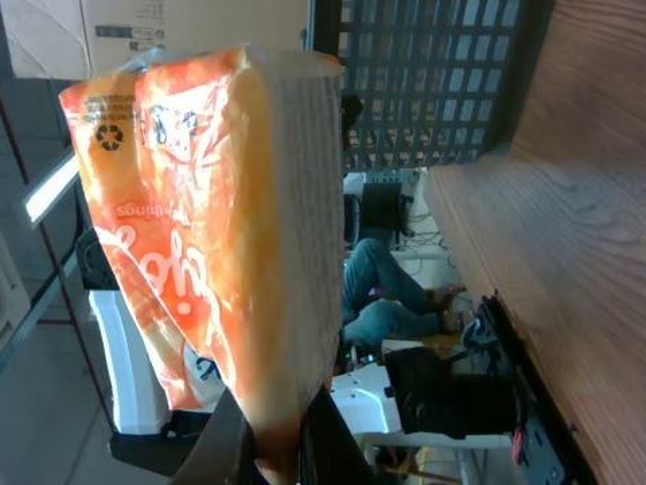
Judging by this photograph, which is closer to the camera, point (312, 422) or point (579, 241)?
point (312, 422)

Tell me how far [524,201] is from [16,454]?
11.051 ft

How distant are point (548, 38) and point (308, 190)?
0.550 m

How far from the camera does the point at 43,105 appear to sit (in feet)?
7.228

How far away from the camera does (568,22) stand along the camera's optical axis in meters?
0.474

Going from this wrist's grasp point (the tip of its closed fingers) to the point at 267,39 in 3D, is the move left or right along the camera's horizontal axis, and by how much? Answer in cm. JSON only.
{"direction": "left", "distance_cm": 8.6}

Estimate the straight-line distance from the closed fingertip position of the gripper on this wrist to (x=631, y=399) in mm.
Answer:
391

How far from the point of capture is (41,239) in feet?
8.337

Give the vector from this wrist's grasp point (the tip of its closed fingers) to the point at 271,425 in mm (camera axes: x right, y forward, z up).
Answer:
(-1, -24, 5)

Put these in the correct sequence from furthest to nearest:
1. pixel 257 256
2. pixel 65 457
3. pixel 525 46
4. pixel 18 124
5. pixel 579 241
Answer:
pixel 65 457 → pixel 18 124 → pixel 525 46 → pixel 579 241 → pixel 257 256

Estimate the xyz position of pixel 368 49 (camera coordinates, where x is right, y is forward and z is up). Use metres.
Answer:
(0.050, 0.495, 0.218)

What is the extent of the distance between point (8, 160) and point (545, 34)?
8.532 feet

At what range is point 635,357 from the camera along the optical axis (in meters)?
0.372

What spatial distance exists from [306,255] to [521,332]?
533 mm

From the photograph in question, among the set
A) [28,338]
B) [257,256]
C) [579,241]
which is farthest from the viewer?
[28,338]

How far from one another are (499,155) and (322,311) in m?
0.593

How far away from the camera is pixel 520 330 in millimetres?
542

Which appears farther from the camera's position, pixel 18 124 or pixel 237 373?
pixel 18 124

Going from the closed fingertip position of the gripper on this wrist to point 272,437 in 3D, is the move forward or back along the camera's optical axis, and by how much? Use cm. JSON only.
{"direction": "back", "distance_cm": 2.3}

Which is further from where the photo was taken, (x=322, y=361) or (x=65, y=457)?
(x=65, y=457)

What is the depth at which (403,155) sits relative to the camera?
0.571m

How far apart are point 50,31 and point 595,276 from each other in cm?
81.6

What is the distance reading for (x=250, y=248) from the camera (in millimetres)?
63

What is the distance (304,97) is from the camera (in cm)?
7.1

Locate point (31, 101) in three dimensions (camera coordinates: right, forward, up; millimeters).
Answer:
(-1519, 2151, 734)

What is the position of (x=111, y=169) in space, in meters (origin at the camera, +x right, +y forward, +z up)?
(-0.042, 0.084, 0.015)

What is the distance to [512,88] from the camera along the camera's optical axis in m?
0.555
